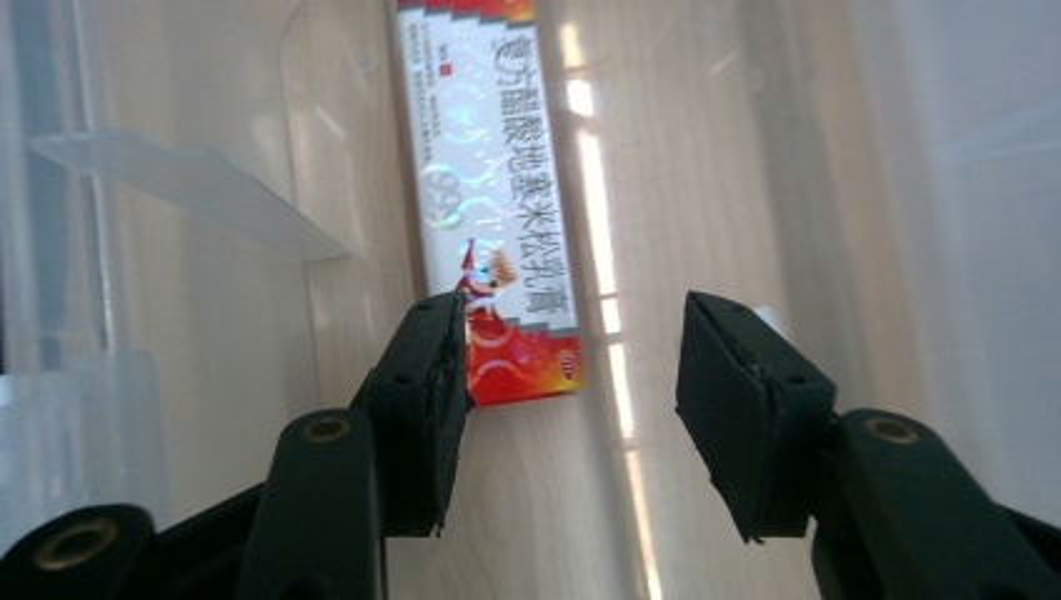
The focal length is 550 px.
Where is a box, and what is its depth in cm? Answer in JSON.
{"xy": [491, 218], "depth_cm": 15.3}
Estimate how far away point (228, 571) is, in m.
0.062
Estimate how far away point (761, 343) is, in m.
0.082
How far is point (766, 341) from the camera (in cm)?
8.2
